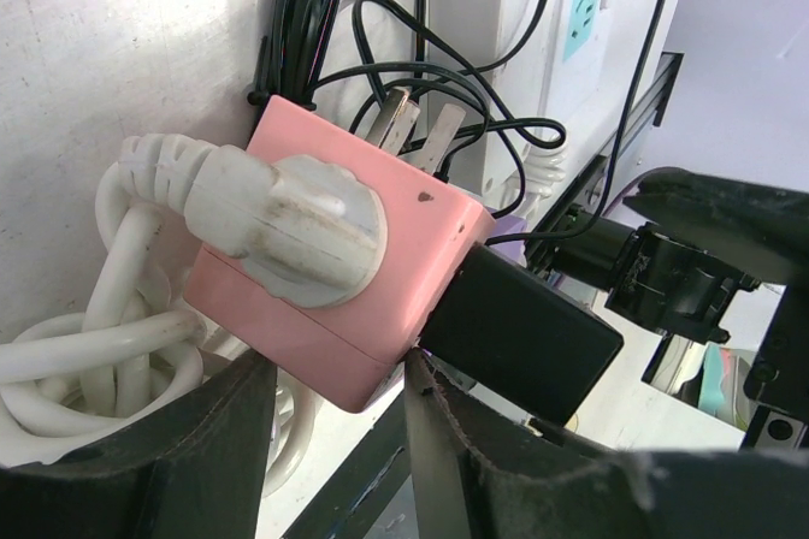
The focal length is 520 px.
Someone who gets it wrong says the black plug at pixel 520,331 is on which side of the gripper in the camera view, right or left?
Left
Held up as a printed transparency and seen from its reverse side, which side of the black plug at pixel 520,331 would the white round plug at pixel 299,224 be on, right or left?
Right
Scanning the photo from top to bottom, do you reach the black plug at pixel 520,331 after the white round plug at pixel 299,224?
Yes
